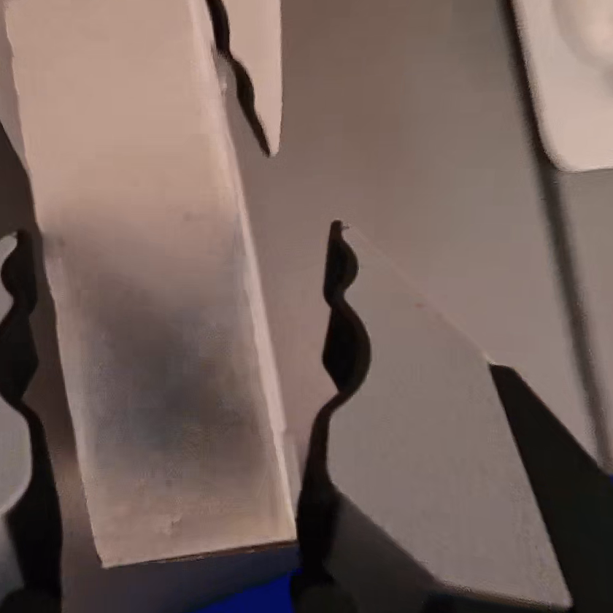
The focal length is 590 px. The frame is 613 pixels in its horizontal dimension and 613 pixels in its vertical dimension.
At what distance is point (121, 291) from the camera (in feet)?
0.461

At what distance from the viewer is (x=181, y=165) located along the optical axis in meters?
0.143

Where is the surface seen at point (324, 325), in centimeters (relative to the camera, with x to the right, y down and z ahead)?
(0.4, 0.8, 30.8)

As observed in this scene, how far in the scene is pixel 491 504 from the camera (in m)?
0.077

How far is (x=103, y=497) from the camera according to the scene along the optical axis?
14.0 cm

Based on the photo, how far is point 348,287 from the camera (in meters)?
0.112

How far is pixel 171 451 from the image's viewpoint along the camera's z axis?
142mm

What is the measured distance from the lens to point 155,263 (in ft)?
0.464

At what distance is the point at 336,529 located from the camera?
7.3 centimetres

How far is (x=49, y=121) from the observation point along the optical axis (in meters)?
0.140
